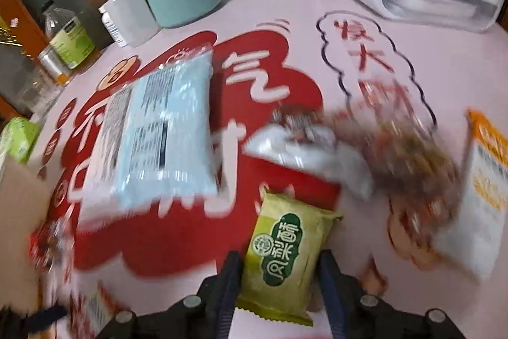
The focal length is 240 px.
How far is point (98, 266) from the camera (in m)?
0.144
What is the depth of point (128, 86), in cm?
17.6
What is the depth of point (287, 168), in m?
0.151
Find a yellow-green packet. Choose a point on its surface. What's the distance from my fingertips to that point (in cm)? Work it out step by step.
Where the fingertips would meet: pixel (281, 260), depth ≈ 12.9 cm
Yellow-green packet: pixel (292, 230), depth ≈ 11.7 cm
Ahead = object depth - fingertip depth = 11.7 - 12.9 = -1.2 cm
Right of the fingertips ≈ 0.6 cm
Down from the fingertips ≈ -1.9 cm
Distance = sqrt(ahead^2 + right^2 + down^2) = sqrt((-1.2)^2 + 0.6^2 + (-1.9)^2) = 2.3 cm
